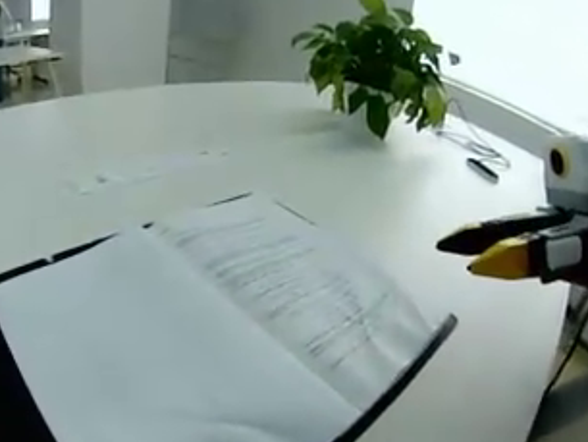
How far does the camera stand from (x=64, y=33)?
2.400 m

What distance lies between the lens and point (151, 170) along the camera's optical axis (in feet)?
1.924

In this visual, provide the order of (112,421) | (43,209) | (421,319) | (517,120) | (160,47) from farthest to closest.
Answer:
1. (160,47)
2. (517,120)
3. (43,209)
4. (421,319)
5. (112,421)

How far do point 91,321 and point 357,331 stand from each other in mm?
232

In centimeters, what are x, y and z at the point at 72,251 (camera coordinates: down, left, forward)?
(2.8, 22.8, 37.6)

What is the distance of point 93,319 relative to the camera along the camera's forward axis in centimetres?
29.9

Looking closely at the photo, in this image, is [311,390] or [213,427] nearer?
[213,427]

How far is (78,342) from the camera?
10.80 inches

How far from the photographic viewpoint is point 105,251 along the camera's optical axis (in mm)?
378

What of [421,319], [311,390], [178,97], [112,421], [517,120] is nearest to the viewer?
[112,421]

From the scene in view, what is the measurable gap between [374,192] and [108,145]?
46.7 cm

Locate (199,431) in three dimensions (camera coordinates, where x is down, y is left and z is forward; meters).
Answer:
(0.137, 0.057, 0.234)

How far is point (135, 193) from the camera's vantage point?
51.3 centimetres

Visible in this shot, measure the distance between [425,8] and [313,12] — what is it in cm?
81.0

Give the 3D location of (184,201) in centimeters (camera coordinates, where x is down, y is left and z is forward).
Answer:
(-2.7, 14.2, 51.7)

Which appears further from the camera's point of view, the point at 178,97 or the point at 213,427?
the point at 178,97

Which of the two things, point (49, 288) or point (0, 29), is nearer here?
point (49, 288)

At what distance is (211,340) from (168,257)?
11.6 centimetres

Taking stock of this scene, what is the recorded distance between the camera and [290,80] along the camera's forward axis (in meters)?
2.956

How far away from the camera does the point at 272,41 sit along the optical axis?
2.935 m

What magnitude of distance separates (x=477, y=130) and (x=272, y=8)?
6.116 ft

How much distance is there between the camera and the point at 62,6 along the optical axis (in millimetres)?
2317

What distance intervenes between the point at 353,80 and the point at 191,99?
0.435 metres
